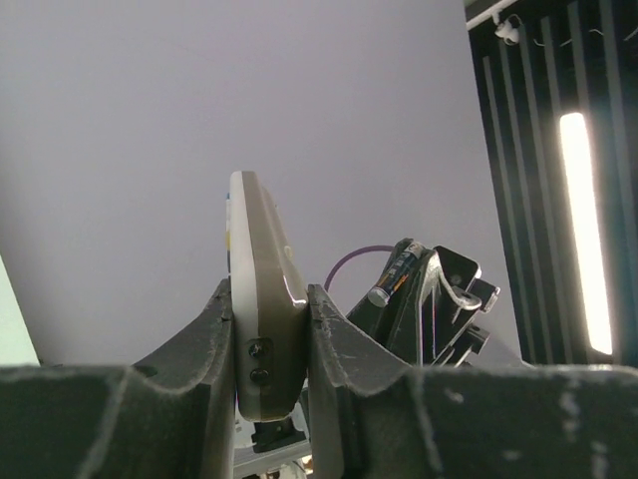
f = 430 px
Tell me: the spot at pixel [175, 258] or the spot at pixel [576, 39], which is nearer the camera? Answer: The spot at pixel [175, 258].
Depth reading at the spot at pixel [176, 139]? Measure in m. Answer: 0.76 meters.
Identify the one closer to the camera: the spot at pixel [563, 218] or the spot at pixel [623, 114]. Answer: The spot at pixel [623, 114].
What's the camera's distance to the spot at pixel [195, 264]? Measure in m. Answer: 0.79 meters.
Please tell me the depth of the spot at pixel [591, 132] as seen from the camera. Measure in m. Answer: 1.97 meters.
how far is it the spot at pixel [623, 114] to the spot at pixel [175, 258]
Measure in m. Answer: 1.88 meters.
